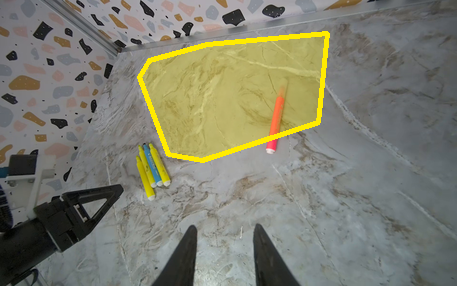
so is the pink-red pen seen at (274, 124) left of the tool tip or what no
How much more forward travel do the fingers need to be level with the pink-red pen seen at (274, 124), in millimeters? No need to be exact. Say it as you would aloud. two hundred one millimetres
